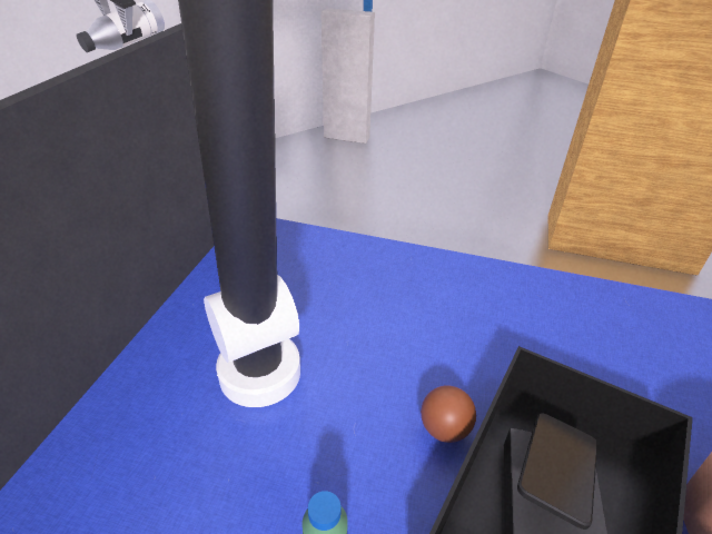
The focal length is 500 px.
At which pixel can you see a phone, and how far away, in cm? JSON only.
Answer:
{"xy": [560, 471], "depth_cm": 50.7}

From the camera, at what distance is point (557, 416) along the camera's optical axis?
0.644 m

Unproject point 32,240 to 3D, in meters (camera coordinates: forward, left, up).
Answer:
(0.535, 0.346, 0.028)

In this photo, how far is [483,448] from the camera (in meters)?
0.606

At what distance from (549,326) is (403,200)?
1.652 m

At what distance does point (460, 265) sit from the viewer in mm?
889

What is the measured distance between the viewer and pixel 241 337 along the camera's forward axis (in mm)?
575

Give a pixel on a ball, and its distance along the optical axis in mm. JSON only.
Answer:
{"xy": [448, 414], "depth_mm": 577}

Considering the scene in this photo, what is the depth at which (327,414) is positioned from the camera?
25.32 inches

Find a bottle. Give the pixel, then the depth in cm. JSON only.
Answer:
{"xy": [325, 515], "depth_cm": 44.8}

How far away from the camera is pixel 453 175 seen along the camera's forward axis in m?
2.582

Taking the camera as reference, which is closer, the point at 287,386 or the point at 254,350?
the point at 254,350

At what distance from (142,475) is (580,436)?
50.2 centimetres

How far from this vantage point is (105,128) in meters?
0.604

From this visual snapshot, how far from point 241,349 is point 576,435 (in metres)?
0.396

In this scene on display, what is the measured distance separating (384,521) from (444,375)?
22.0 cm

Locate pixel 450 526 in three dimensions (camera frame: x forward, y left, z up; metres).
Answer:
(0.534, -0.101, -0.278)

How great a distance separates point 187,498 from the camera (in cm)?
55.4

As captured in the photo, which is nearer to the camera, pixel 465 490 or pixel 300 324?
pixel 465 490

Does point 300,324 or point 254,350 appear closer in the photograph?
point 254,350
